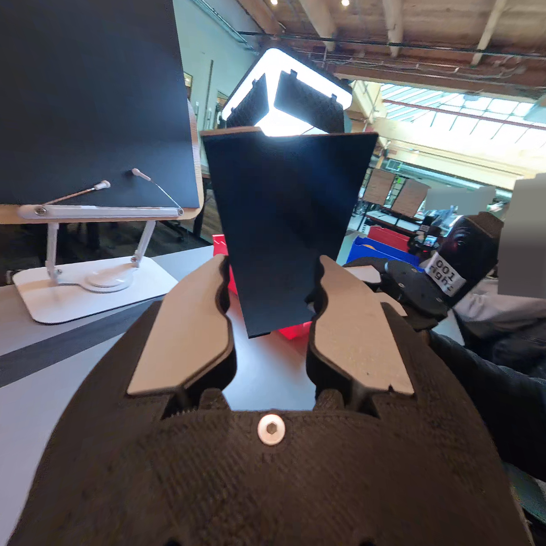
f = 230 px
How far does point [403, 60] lie from the point of view of this shot? [metres] Answer in JSON.
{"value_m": 3.99}
What is the depth separation between point [0, 126] and point [455, 76], the farther of the two? [metres] Answer in JSON.
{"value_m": 3.44}
does point [368, 343] sit closer to the lens than point [102, 122] does
Answer in JSON.
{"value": true}
